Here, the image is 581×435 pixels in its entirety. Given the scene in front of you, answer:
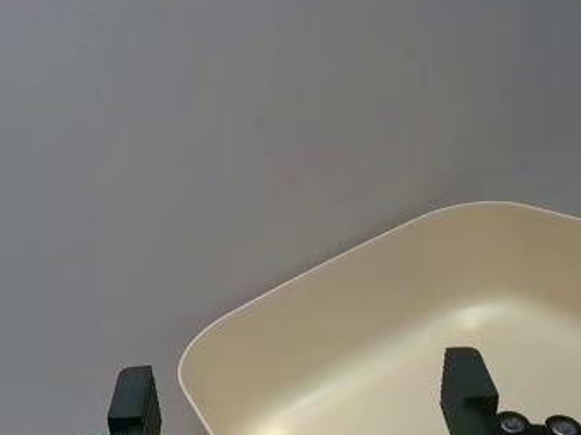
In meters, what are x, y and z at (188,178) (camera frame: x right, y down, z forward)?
(-0.056, -0.021, 0.373)

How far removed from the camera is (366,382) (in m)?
0.418

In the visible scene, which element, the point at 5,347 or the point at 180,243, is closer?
the point at 5,347

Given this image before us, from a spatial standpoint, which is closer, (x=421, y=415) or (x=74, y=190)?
(x=74, y=190)

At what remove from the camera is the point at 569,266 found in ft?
1.343

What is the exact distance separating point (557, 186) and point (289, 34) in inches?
10.48

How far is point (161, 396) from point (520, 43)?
336 mm

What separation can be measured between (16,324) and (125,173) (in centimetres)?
9.8

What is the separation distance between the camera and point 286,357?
0.412 m

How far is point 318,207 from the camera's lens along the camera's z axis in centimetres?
42.2

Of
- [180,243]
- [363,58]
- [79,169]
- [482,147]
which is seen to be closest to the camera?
[79,169]

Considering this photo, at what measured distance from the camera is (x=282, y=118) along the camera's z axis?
1.292 ft

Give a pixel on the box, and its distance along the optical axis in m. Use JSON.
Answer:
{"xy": [282, 314], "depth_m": 0.406}

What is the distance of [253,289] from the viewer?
0.411 metres

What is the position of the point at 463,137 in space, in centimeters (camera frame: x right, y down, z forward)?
(11.8, -5.4, 46.9)

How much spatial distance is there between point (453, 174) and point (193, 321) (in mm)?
208

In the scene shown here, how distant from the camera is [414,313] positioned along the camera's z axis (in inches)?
17.79

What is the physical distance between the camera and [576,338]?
0.412 meters
